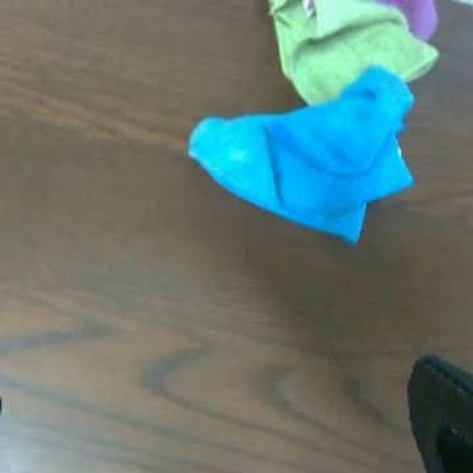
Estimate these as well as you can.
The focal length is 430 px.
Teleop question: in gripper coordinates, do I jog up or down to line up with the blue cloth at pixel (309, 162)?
To aim directly at the blue cloth at pixel (309, 162), the end effector must shift, in its own frame, down.

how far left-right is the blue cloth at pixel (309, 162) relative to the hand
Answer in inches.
Roughly 4.3 in to the right for the blue cloth at pixel (309, 162).

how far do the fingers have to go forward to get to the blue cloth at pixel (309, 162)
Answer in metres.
About 0.340 m.

